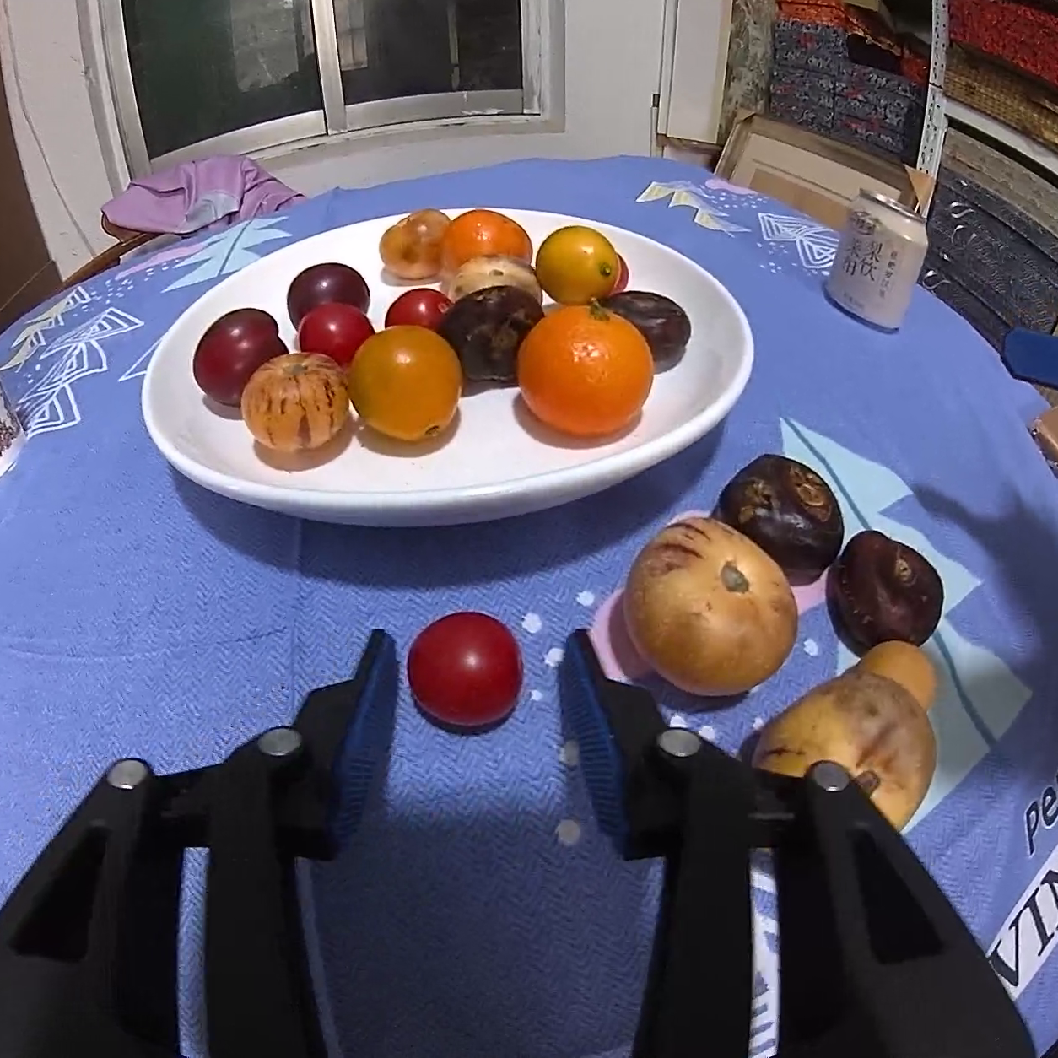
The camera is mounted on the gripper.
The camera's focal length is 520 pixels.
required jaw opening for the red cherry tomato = 1.0 inches
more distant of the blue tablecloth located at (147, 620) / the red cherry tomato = The blue tablecloth
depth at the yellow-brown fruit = 3.0 inches
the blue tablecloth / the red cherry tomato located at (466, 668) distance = 4.4 inches
